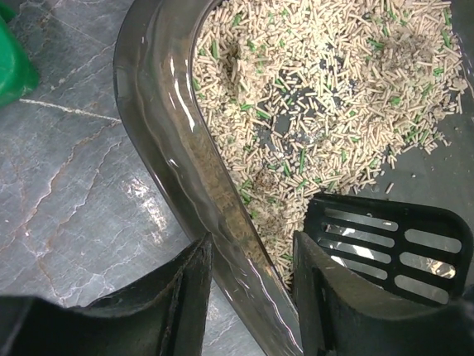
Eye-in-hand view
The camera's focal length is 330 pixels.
- how far do I still have to push forward to be even with the black slotted scoop
Measure in cm.
- 2.2 cm
- does the gripper need to shift left to line up with the black slotted scoop
Reply YES or NO.
- NO
